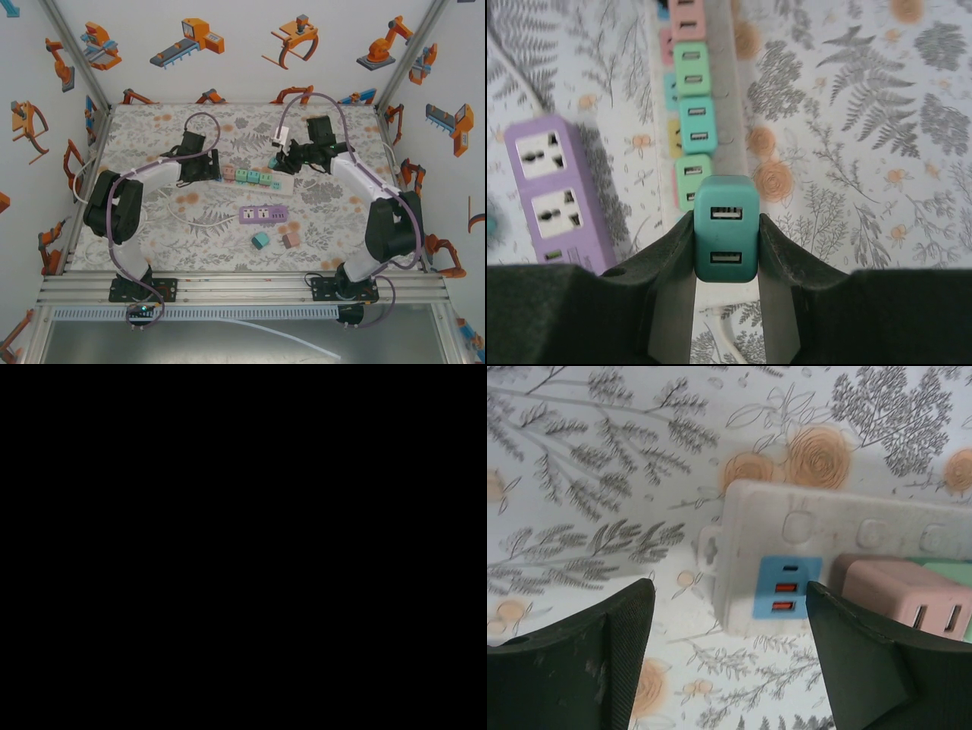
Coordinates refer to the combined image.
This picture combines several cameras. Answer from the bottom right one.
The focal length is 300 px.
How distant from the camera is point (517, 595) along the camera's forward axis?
14.8 centimetres

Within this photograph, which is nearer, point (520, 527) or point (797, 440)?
point (520, 527)

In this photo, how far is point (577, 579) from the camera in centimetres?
15.3

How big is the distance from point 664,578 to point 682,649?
0.160ft

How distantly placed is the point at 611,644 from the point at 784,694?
6.18 inches

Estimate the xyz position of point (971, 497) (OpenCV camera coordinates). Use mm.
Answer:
(168, -35, 201)

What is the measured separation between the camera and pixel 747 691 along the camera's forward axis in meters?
0.202

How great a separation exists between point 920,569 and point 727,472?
4.05 inches

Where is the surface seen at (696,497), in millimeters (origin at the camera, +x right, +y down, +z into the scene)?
(-16, -27, 156)

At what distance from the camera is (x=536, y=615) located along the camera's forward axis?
0.153 metres

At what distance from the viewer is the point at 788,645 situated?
19.9 centimetres

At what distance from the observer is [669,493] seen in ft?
0.499

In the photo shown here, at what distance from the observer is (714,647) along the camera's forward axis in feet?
0.608

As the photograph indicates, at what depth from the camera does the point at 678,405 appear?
141mm

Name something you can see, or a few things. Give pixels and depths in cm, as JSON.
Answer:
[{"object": "white power strip", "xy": [851, 529], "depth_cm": 14.9}, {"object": "pink plug", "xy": [896, 593], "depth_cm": 11.4}, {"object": "floral desk", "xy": [601, 457], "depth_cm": 14.0}]

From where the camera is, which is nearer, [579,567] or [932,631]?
[932,631]

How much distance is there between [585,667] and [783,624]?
10.2 centimetres
